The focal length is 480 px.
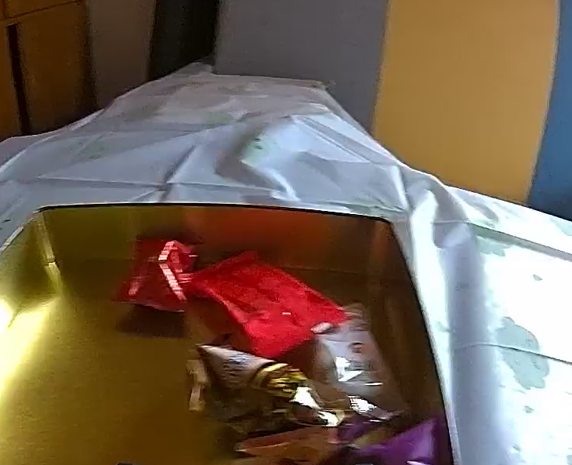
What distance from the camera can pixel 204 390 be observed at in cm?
22.1

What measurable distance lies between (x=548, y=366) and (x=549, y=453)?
8.1 centimetres

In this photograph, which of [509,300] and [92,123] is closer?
[509,300]

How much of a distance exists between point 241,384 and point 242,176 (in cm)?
31.5

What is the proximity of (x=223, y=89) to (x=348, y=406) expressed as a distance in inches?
29.13

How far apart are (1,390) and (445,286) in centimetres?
34.0

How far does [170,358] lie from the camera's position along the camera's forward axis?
0.937 ft

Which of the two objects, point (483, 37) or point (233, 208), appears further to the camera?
point (483, 37)

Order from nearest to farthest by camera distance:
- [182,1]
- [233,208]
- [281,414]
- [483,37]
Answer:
[281,414]
[233,208]
[483,37]
[182,1]

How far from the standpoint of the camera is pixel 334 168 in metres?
0.544

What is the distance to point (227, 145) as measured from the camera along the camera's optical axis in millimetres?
557

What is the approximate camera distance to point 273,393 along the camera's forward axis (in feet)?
0.671

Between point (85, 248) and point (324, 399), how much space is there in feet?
0.769

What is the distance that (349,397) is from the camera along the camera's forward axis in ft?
0.780

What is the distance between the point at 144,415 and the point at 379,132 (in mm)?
906

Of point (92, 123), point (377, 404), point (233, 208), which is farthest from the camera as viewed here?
point (92, 123)

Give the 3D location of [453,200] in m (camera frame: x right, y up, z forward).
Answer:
(0.178, 0.040, 0.496)

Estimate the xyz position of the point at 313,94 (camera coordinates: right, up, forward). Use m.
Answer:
(0.055, 0.263, 0.888)

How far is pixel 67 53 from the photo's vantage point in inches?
49.76

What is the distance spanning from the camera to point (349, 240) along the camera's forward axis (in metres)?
0.359

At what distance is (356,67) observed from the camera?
1.011 m

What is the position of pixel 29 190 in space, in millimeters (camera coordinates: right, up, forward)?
(-281, 59, 484)

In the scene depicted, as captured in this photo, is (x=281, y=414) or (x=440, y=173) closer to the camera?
(x=281, y=414)
